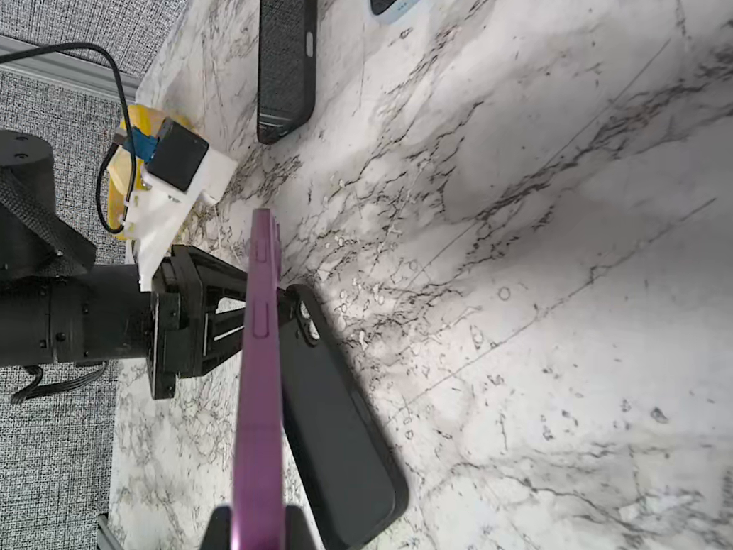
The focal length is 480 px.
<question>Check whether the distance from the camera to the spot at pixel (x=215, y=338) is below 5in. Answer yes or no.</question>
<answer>No.</answer>
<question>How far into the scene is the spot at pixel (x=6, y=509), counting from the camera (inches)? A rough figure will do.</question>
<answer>About 26in.</answer>
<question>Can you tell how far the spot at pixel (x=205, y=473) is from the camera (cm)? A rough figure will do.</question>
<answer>About 44cm.</answer>
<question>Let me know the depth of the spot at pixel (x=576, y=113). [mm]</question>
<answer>About 208mm.</answer>
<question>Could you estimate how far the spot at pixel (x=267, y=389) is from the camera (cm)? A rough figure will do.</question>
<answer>About 9cm.</answer>
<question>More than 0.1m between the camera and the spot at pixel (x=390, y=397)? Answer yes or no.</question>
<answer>Yes.</answer>
